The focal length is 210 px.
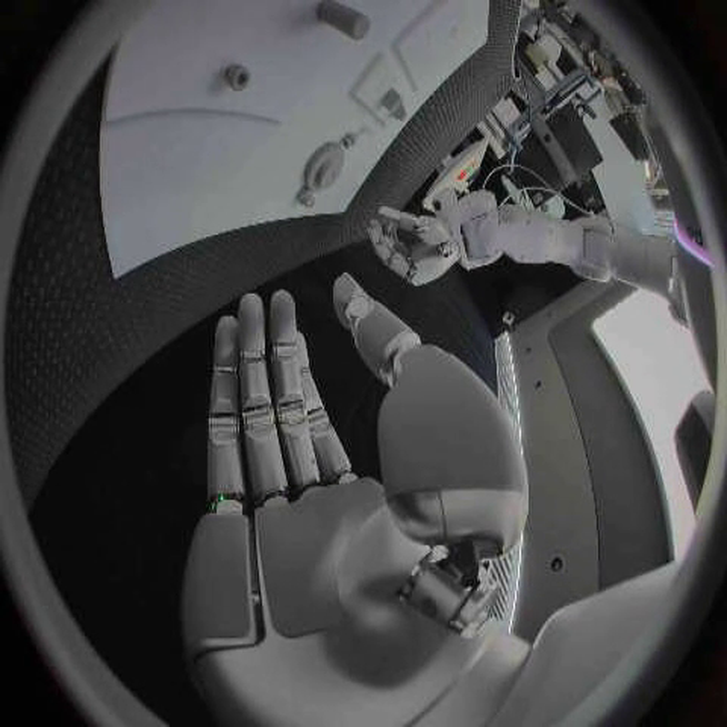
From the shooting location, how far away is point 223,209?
14.6cm

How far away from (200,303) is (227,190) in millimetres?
143

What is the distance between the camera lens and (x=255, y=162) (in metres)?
0.134

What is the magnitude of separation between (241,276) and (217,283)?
4.3 cm

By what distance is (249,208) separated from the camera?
0.172 m

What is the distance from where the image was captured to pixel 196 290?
0.652ft

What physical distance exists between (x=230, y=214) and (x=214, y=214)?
0.067ft

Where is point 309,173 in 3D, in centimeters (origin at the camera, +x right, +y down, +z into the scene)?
(-5.4, -17.3, 19.2)

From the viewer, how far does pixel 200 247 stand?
0.165 m

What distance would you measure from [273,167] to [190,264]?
119mm

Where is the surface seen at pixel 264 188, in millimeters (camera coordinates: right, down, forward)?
(-94, -142, 167)

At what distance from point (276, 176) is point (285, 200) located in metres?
0.043

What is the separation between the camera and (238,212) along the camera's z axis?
16.5cm

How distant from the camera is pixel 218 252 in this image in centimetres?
19.3

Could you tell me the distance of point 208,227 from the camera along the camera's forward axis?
0.146m

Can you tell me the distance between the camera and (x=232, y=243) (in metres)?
0.203

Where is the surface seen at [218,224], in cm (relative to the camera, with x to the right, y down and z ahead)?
(-13.4, -10.7, 15.5)

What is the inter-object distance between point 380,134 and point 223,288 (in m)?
0.290
